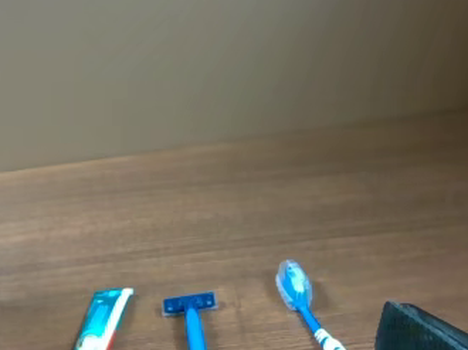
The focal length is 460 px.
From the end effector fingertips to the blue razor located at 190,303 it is 26.9 centimetres.
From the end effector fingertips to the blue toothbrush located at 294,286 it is 27.1 centimetres.
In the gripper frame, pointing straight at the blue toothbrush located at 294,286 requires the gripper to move down.
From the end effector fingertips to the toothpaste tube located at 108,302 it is 27.8 centimetres.
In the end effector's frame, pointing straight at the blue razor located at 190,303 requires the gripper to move down.
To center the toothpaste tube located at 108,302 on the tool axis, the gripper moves 4.8 centimetres left and 18.2 centimetres down.
